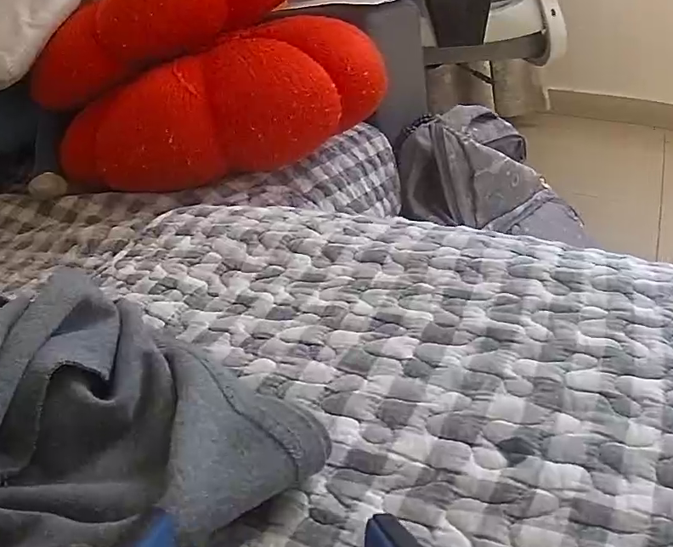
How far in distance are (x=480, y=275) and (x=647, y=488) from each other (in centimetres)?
18.2

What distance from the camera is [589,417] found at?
0.820ft

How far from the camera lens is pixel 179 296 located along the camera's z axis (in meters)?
0.394

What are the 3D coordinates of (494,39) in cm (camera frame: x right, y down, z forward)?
(28.2, -41.7, 104.1)

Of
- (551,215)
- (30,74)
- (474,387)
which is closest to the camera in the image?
(474,387)

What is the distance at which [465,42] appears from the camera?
3.361 ft

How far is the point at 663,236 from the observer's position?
1282mm

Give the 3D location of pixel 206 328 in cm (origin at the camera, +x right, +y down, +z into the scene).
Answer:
(-7.5, 3.1, 36.2)

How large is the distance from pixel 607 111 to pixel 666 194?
2.134ft

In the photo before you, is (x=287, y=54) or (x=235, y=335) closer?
(x=235, y=335)

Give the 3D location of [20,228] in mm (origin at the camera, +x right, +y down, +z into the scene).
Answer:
(-316, -54, 584)

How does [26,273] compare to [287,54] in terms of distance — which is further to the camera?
[287,54]

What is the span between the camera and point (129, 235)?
49.6 cm

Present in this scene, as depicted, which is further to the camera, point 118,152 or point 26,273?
point 118,152

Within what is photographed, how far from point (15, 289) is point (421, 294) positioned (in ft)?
1.068

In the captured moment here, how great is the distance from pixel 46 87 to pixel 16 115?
13.6cm

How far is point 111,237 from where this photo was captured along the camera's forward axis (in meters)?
0.501

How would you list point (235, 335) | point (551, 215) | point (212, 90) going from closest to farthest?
point (235, 335), point (212, 90), point (551, 215)

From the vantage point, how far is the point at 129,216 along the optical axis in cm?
56.5

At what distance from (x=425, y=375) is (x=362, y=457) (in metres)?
0.061

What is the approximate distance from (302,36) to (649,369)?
484 mm

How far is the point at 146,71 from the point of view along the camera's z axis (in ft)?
1.963

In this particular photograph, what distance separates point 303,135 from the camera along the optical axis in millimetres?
572
